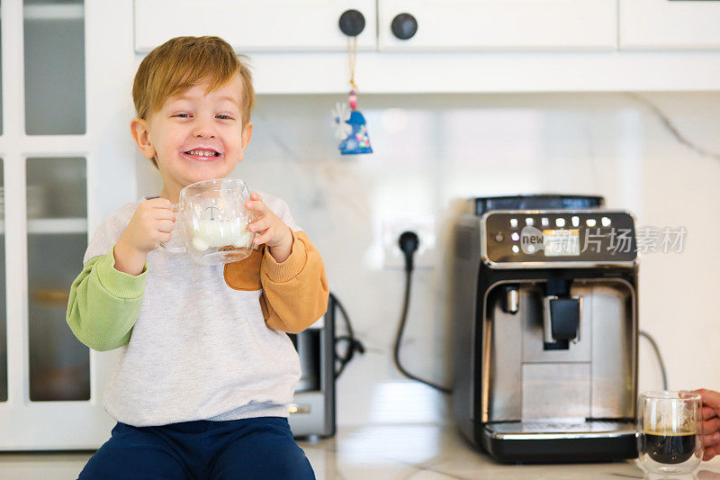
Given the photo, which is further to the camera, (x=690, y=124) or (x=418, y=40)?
(x=690, y=124)

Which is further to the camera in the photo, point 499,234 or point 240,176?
point 240,176

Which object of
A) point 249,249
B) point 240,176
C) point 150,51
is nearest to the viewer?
point 249,249

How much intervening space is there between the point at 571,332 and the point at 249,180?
65 centimetres

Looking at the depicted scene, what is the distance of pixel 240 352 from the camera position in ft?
3.03

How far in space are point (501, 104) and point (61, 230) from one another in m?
0.83

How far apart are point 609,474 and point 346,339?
533mm

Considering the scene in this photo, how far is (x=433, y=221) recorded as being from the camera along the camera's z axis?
1.36 metres

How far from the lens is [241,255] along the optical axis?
32.5 inches

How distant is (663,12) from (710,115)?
38 cm

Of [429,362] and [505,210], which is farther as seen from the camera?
[429,362]

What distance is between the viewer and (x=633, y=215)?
1.05 meters

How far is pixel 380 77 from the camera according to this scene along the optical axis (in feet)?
3.57

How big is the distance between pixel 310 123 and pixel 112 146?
0.40 meters

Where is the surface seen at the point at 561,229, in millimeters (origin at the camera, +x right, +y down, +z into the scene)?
(299, -16, 1039)

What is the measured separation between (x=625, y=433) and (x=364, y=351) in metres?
0.50

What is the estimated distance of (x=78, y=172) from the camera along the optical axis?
109cm

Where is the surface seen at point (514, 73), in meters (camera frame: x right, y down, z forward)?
(0.24, -0.26, 1.10)

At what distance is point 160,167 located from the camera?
0.94 meters

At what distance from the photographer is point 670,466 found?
3.29 feet

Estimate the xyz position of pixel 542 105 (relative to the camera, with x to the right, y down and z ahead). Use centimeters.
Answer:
(36, -26, 137)

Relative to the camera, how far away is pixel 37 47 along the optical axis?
109cm

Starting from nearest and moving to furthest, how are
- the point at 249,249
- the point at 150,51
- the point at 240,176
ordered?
the point at 249,249 < the point at 150,51 < the point at 240,176
